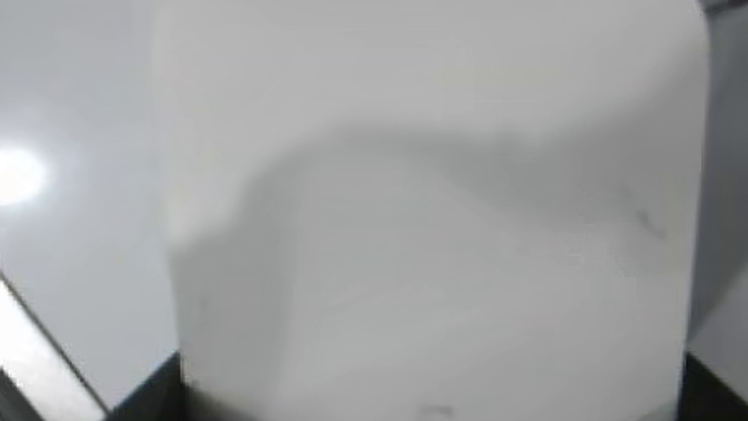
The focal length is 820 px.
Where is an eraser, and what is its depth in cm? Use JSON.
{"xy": [436, 221], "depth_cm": 9.0}
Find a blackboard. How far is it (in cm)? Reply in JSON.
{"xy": [49, 35], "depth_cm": 12.5}
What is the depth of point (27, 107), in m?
0.129
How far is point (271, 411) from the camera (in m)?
0.097
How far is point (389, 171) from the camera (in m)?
0.089
